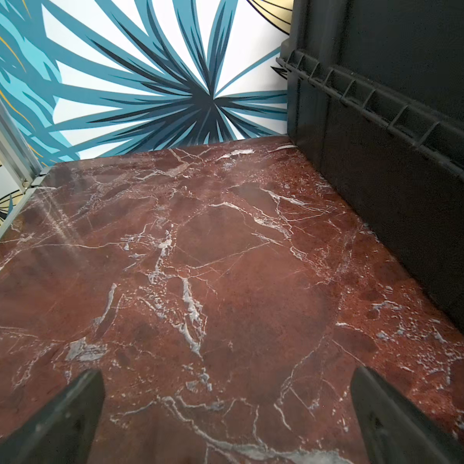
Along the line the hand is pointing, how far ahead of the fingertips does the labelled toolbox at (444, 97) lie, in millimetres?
101 mm.
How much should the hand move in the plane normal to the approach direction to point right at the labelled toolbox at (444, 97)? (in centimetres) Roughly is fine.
Right by 12 cm; up by 8 cm.
